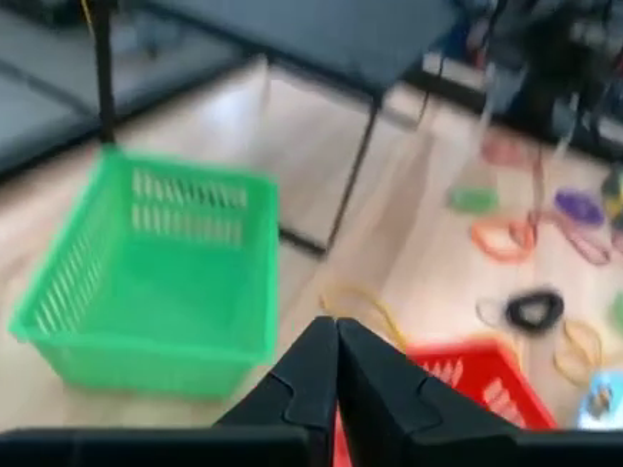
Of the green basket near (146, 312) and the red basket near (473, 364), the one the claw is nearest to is the red basket.
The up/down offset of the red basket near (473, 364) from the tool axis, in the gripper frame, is 80 mm down.
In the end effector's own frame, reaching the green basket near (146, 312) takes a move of 101 mm to the left, 69 mm down and 156 mm forward.
